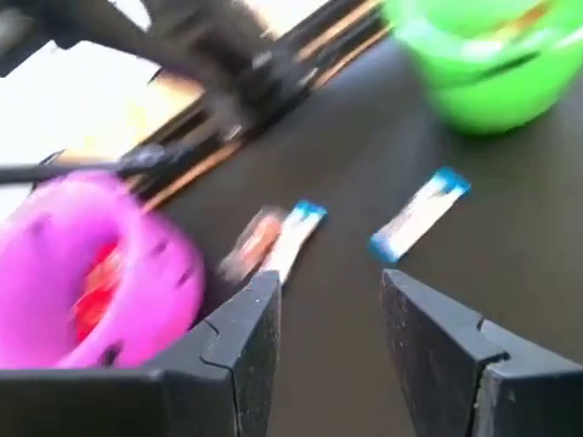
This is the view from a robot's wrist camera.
What lateral correction lines the TCP up with the green bowl seen at (494, 83)? right by 0.128 m
Please tell me the depth of the green bowl seen at (494, 83) as seen from the camera. approx. 0.277 m
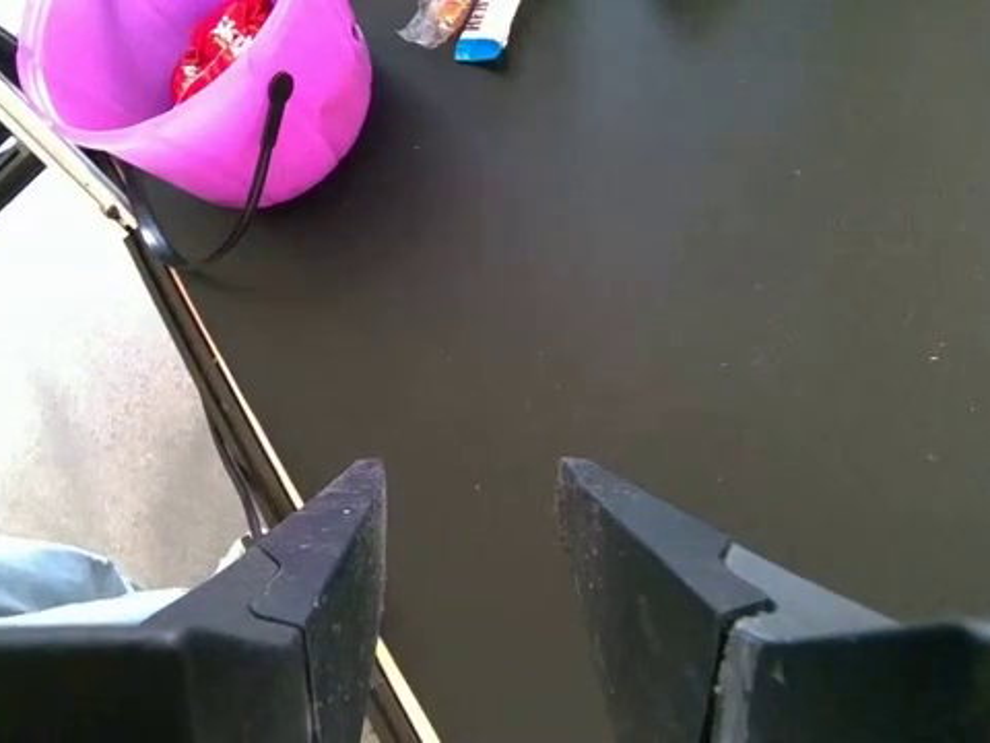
What lateral correction lines the TCP up with the red candy seen at (213, 52)? left by 0.145 m
Please tell me the depth of the red candy seen at (213, 52) as seen from the camera. approx. 0.436 m
